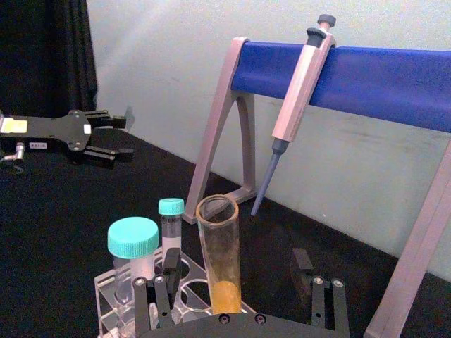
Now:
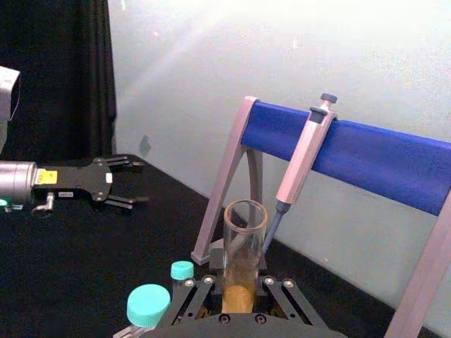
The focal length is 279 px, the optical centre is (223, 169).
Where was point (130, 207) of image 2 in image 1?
[112, 158]
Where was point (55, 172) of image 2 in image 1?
[24, 122]
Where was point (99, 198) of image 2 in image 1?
[76, 148]
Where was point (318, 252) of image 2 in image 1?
[315, 208]
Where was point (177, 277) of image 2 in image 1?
[166, 212]
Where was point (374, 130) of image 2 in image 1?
[378, 51]
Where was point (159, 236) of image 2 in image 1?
[146, 199]
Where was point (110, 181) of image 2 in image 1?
[88, 132]
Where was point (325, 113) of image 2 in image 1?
[324, 36]
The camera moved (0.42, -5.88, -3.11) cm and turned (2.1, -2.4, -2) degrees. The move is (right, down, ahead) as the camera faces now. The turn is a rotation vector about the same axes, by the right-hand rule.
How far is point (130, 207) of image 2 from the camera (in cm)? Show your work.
Match in image 1: (112, 158)
Lens distortion: small
With the camera's turn undone = (112, 158) rotated by (-2.1, 2.4, 2) degrees = (126, 165)
Disparity in y = 165 - 207 = -42 px
Pixels from centre = 165 - 169 = -4 px
Depth = (focal length · move down - pixels from centre · move ahead) / disparity = (279 · (-5.88) - (-4) · (-3.11)) / (-42) = (-1640.52 - 12.44) / (-42) = -1652.96 / (-42) = 39.4 cm
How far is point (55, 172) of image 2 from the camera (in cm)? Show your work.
Match in image 1: (24, 122)
Lens distortion: small
With the camera's turn undone = (24, 122) rotated by (-2.1, 2.4, 2) degrees = (44, 127)
Disparity in y = 127 - 172 = -45 px
Pixels from centre = 127 - 169 = -42 px
Depth = (focal length · move down - pixels from centre · move ahead) / disparity = (279 · (-5.88) - (-42) · (-3.11)) / (-45) = (-1640.52 - 130.62) / (-45) = -1771.14 / (-45) = 39.4 cm
